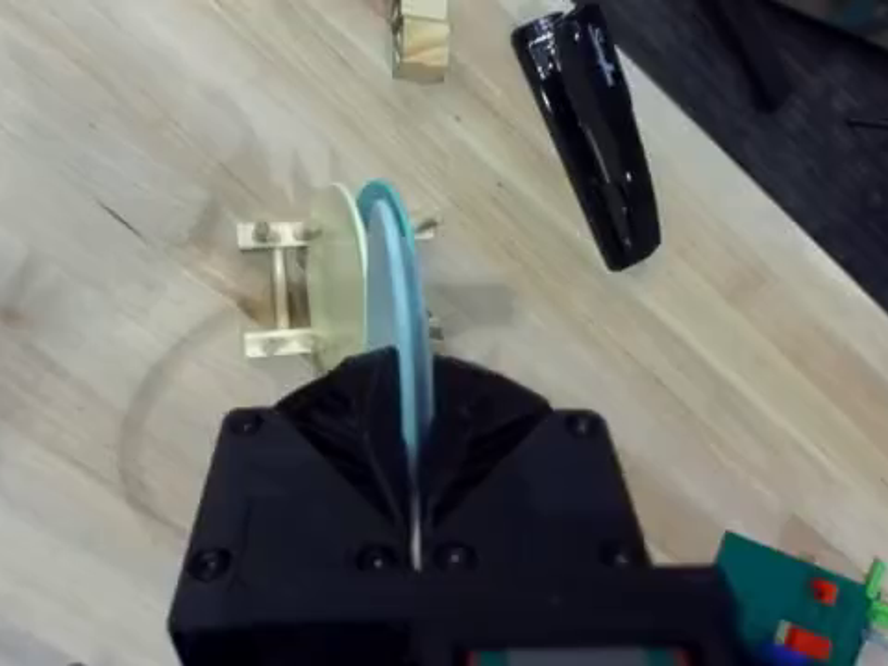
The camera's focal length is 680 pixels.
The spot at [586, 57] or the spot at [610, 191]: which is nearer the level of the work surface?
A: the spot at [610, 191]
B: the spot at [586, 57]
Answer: A: the spot at [610, 191]
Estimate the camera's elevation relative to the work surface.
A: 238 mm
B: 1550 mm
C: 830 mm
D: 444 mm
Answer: D: 444 mm
